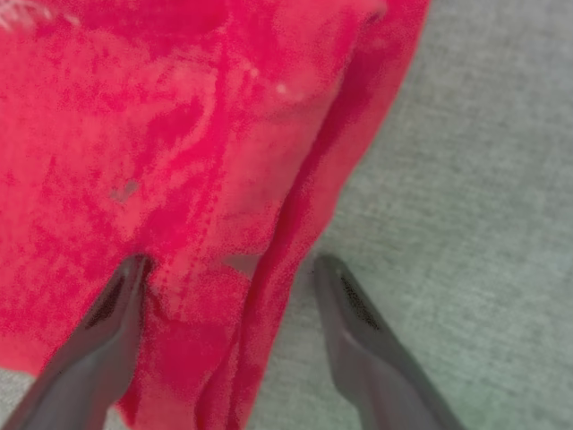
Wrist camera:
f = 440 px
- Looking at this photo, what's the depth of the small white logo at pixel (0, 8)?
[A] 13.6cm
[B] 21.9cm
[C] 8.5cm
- C
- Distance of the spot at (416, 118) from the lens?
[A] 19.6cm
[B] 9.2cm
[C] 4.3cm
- B
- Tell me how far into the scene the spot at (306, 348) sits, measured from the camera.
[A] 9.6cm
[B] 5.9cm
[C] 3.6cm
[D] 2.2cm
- A
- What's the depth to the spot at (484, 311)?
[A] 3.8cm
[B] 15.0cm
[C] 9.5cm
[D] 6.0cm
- C
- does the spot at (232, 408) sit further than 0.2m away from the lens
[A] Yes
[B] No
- B
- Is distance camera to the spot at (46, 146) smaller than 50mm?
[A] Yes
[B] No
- B
